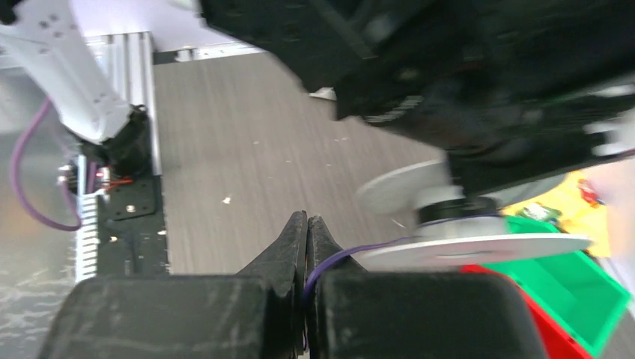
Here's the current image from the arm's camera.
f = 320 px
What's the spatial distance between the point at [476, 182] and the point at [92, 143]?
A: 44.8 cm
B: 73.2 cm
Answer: A
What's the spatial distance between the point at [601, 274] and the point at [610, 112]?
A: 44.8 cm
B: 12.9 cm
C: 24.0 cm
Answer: A
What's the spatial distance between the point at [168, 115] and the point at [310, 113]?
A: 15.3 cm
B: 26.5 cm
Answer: B
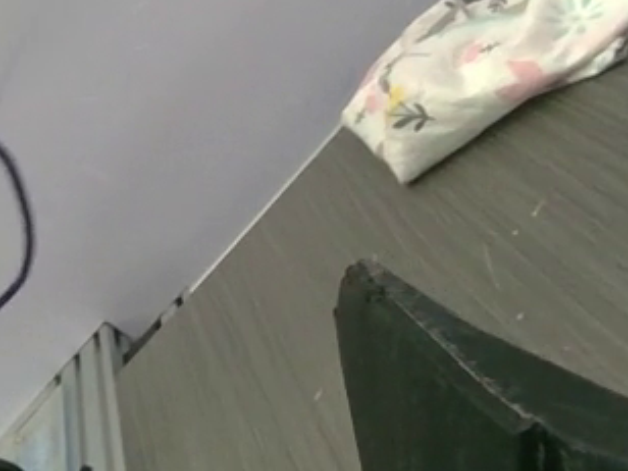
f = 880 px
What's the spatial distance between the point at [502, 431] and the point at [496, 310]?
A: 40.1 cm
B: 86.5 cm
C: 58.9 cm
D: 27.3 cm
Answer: A
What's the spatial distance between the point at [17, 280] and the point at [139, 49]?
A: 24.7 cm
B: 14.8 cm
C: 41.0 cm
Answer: A
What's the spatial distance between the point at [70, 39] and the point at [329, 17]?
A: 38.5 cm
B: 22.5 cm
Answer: B
